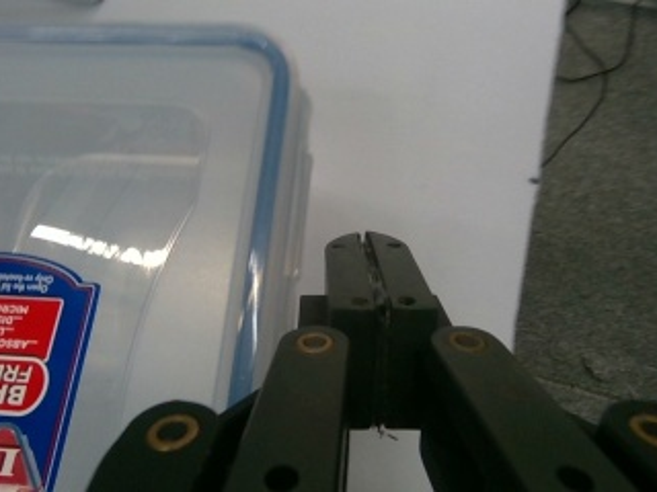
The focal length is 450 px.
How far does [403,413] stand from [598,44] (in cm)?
129.7

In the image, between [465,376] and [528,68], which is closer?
[465,376]

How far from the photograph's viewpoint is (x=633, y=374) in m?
0.832

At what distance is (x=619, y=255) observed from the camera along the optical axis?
35.76 inches

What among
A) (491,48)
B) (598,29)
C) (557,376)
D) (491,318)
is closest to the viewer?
(491,318)

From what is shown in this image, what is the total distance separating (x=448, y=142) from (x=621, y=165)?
3.239 ft

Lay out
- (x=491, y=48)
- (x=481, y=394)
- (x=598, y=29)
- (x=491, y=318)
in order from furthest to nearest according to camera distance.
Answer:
(x=598, y=29) > (x=491, y=48) > (x=491, y=318) > (x=481, y=394)

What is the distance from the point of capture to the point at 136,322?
17.0 cm

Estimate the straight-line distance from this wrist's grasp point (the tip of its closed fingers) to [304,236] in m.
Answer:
0.071

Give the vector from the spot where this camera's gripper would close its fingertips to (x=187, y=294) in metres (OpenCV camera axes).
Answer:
(-0.063, 0.012, 0.060)

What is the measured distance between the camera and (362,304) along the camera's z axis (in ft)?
0.279

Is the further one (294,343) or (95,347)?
(95,347)

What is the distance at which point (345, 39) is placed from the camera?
21.3cm

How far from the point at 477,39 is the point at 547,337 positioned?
78.7 cm

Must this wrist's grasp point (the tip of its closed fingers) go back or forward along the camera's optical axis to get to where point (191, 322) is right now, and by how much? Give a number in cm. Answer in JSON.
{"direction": "forward", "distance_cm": 5.7}

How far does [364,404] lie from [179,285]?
11.3cm

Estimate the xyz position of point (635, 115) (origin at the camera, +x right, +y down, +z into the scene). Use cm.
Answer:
(70.0, -29.7, 101.4)

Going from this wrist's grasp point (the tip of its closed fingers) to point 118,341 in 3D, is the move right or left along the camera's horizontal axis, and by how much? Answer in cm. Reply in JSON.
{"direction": "left", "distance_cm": 8.8}

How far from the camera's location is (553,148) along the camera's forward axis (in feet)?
3.239

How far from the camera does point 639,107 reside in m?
1.022

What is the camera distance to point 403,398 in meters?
0.081

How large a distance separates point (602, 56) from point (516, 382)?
127.9cm

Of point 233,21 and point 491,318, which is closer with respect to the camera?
point 491,318

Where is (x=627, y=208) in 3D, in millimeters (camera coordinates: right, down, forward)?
(632, -80, 942)

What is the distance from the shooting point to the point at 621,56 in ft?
3.503

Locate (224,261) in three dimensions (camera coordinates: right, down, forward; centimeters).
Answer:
(-4.1, 0.6, 17.6)

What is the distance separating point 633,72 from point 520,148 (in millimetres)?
1136
